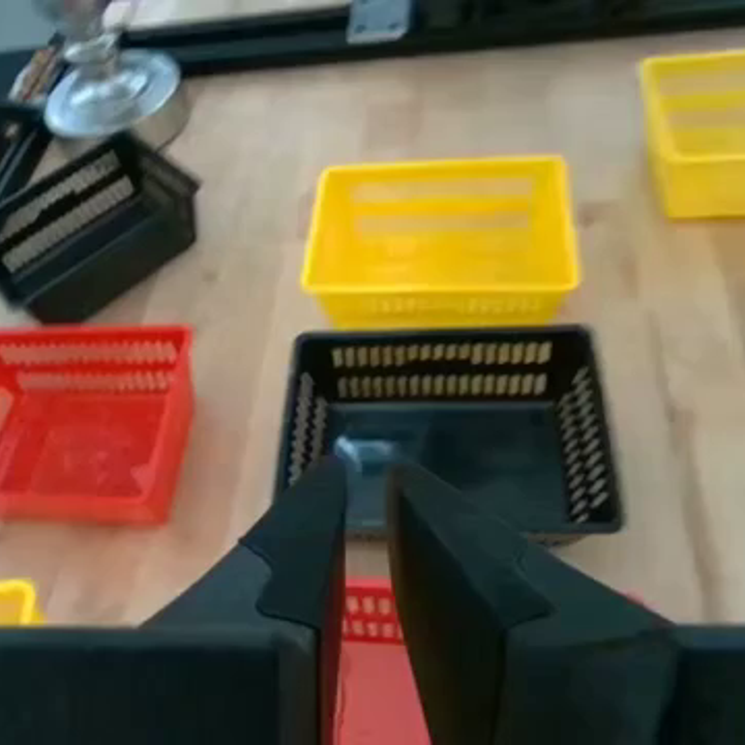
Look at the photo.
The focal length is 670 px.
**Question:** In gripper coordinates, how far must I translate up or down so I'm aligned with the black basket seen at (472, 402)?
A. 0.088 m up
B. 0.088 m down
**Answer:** B.

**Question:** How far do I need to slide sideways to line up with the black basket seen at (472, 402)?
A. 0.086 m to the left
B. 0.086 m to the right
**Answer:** B.

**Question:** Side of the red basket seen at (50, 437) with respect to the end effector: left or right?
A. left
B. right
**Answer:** A.

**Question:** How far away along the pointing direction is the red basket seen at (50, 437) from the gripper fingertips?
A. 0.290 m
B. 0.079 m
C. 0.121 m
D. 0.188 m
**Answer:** A.

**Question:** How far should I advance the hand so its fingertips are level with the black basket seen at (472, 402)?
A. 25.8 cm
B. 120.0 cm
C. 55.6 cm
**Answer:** A.

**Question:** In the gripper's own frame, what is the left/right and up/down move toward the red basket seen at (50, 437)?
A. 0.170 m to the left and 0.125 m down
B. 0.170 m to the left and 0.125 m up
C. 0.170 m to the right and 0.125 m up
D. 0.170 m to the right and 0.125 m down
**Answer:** A.

